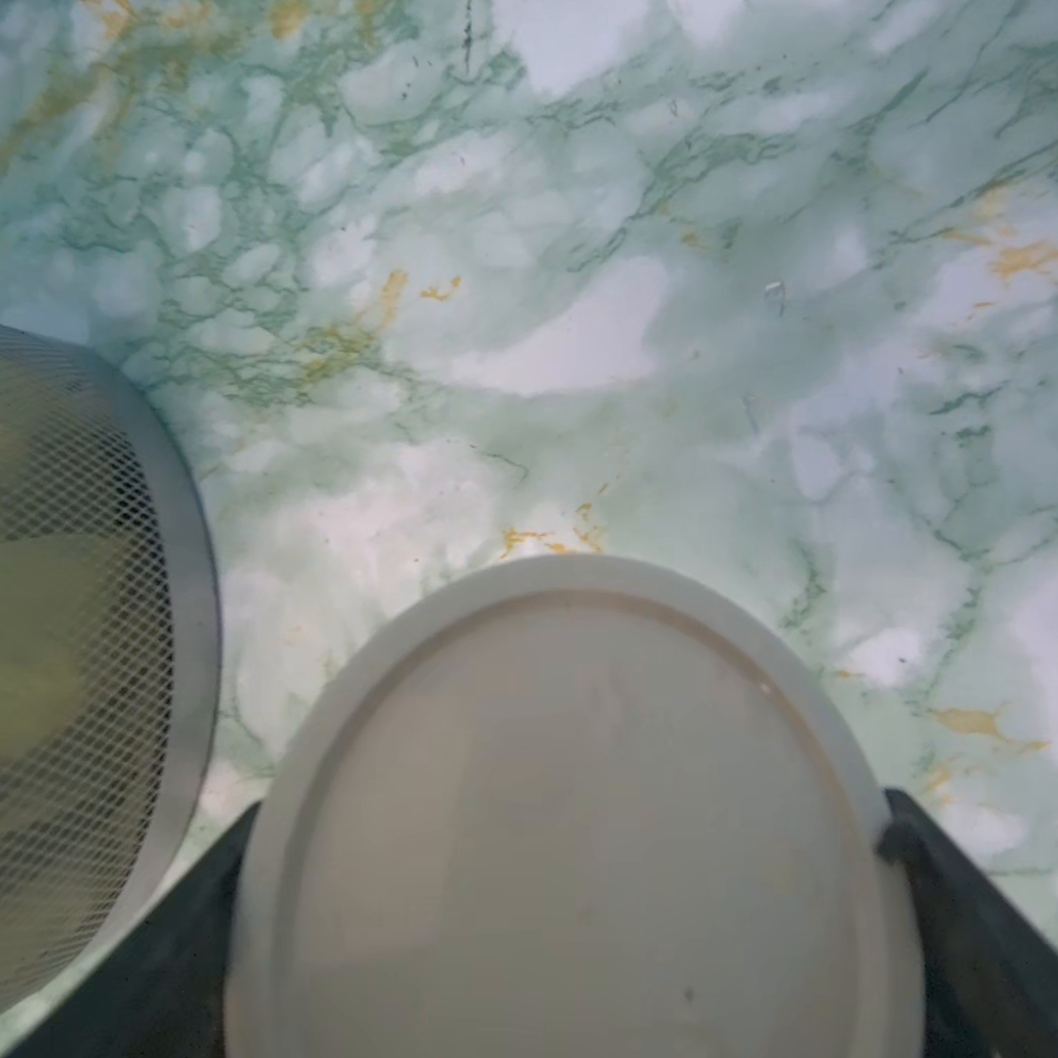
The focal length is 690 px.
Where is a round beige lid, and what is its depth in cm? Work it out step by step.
Location: (578, 836)
Opposite edges: (258, 815), (888, 815)
Apparent size = 888 - 258 = 630 px
True size ≈ 7.3 cm
Distance from the camera = focal length × true size / apparent size = 690 × 7.3 / 630 = 8.0 cm
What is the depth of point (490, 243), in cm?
20.0
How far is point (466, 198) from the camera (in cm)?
20.3
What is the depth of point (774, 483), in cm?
16.9
